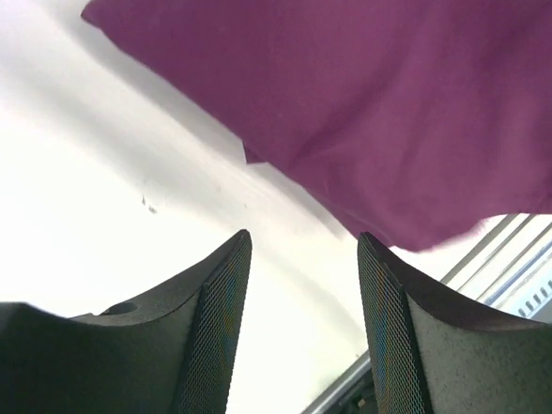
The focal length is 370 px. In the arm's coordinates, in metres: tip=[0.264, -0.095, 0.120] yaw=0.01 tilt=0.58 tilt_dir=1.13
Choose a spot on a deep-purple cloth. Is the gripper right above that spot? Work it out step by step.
Deep-purple cloth: pixel (424, 94)
Going straight down, the gripper lands at: (261, 168)
Gap right in the picture ≈ 0.085 m
Gap up in the picture ≈ 0.052 m
Picture right, in the arm's axes = (cos(yaw), sin(yaw)) = (cos(0.01), sin(0.01)) = (1.000, 0.010)
Picture up, in the arm's axes = (-sin(yaw), cos(yaw)) = (-0.010, 1.000)
Move = gap right × picture right + gap up × picture up = 0.085 × (1.000, 0.010) + 0.052 × (-0.010, 1.000) = (0.084, 0.053) m
New position = tip + move = (0.264, -0.095) + (0.084, 0.053) = (0.348, -0.042) m
Distance to move = √(0.084² + 0.053²) = 0.099 m
Lined up (within 0.02 m)? 0.099 ≥ 0.02, so no
